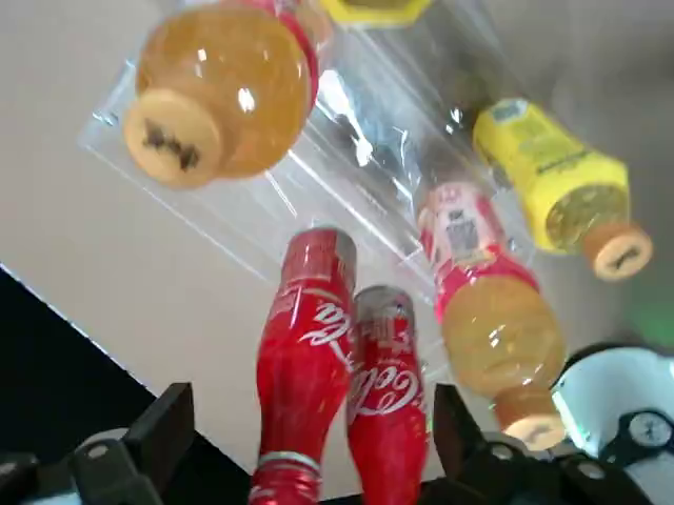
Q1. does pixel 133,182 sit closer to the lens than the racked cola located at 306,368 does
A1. Nope

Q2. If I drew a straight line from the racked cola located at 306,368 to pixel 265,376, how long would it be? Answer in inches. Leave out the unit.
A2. 1

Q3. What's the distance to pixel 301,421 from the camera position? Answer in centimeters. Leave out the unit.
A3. 18

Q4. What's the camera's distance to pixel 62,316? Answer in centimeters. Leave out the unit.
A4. 59

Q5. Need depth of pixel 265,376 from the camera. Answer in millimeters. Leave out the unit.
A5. 205

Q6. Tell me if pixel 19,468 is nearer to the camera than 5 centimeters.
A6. Nope

